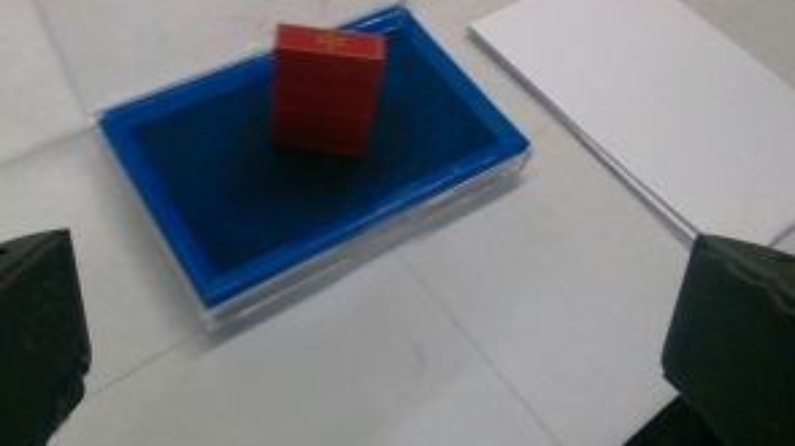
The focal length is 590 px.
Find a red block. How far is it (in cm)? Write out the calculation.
Location: (328, 60)
Endpoints: (320, 149), (332, 31)
Span in pixels = sqrt((332 - 320)^2 + (149 - 31)^2) = 119 px
Real span: about 3.8 cm
Distance = focal length * real span / span in pixels = 590 * 3.8 / 119 = 18.8 cm
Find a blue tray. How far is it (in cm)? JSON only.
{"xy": [258, 204], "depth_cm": 19.4}
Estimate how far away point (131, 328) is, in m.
0.184
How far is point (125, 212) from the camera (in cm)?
20.2
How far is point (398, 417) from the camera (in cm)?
18.1
